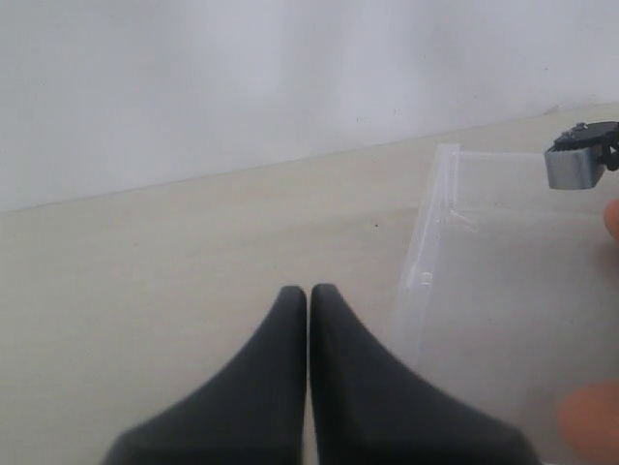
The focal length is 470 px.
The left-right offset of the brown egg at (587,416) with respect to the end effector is 13.5 cm to the right.
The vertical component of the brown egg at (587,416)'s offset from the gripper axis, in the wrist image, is 10.5 cm down.
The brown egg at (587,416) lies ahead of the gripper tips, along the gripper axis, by 8.4 cm.
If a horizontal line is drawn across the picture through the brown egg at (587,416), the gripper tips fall above it.
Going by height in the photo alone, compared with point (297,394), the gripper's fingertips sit higher.
